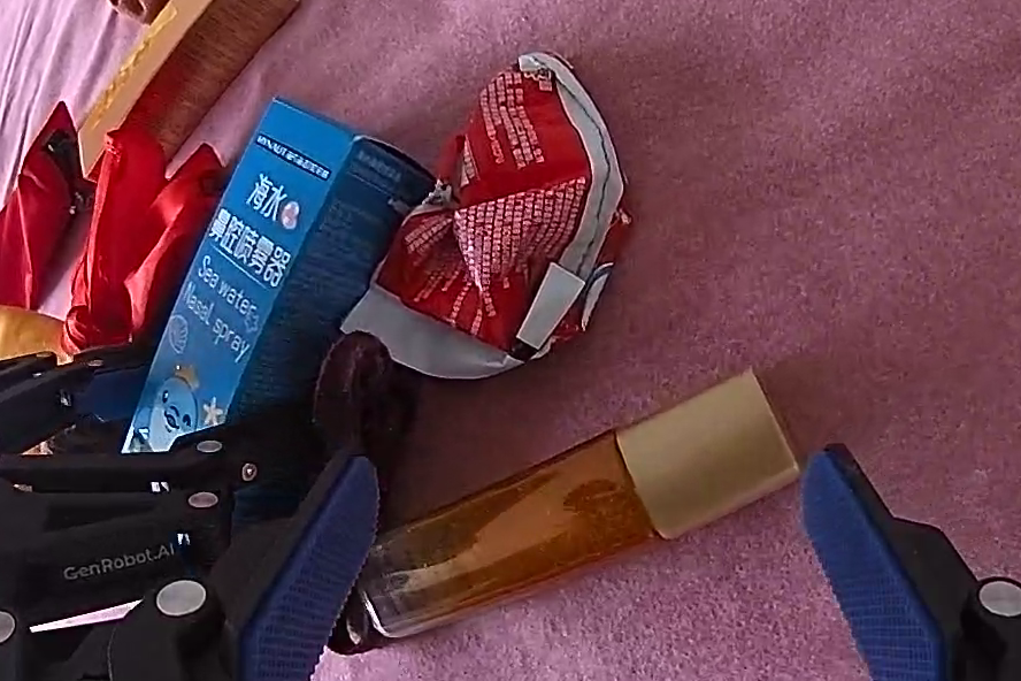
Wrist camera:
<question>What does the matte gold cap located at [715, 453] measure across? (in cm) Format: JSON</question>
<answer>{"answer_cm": 3.5}</answer>
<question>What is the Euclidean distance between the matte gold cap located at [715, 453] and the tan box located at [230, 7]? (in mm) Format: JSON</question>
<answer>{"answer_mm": 250}</answer>
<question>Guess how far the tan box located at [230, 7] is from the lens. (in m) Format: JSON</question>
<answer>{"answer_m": 0.249}</answer>
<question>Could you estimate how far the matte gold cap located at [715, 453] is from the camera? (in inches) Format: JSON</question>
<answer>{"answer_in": 5.8}</answer>
